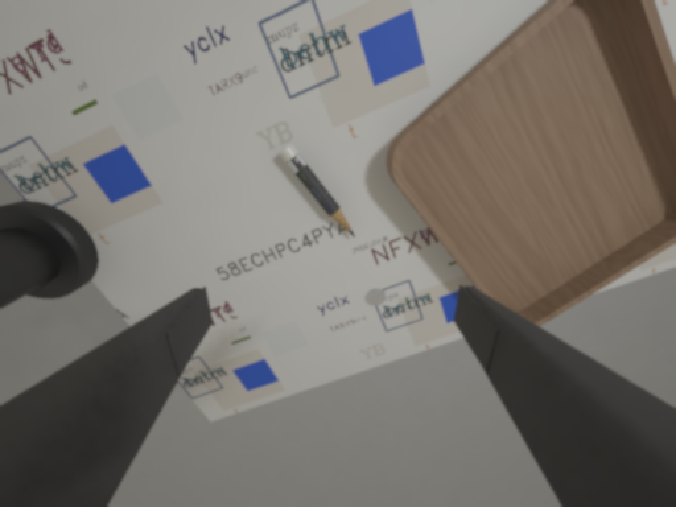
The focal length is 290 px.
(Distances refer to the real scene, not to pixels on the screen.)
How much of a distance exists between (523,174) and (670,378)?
1875 mm

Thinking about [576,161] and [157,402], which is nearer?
[157,402]

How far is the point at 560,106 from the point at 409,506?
2.142m

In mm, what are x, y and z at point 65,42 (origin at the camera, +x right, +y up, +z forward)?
(-200, 154, 215)

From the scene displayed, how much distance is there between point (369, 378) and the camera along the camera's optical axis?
1288 mm

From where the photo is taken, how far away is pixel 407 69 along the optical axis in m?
0.230

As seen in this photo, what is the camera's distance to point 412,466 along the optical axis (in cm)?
154.0

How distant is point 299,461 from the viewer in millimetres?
1488

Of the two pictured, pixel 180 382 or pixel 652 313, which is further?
pixel 652 313

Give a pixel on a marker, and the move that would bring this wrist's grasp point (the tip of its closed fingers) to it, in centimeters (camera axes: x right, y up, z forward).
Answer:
(314,185), offset (-1.8, 7.7, 13.5)

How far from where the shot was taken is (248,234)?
27.7 cm

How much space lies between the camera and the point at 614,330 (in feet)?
4.060

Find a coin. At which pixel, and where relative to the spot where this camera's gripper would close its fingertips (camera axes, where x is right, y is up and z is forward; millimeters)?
(375, 297), offset (41, -27, 194)

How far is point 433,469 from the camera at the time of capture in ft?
5.105

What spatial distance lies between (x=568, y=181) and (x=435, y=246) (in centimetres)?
13.0

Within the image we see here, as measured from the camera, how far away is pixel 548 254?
0.966 ft

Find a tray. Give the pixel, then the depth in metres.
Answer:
(552, 156), 0.257 metres

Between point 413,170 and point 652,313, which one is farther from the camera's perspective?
point 652,313

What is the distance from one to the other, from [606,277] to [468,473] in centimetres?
179.8

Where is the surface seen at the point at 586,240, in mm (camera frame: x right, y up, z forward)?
(247, 12, 290)
